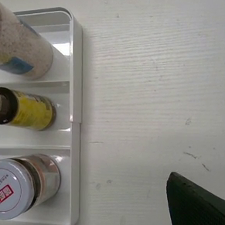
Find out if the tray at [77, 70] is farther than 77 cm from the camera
no
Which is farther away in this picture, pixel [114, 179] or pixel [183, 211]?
I'd go with pixel [114, 179].
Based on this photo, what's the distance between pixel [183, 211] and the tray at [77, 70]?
Around 27.3 cm, point to point.
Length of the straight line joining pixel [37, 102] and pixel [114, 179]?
My estimate is 13.3 cm.
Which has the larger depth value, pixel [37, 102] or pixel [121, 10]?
Pixel [121, 10], I'd say.
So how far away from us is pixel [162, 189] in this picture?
I'd say 36.2 cm.
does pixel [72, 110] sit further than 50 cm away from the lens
no
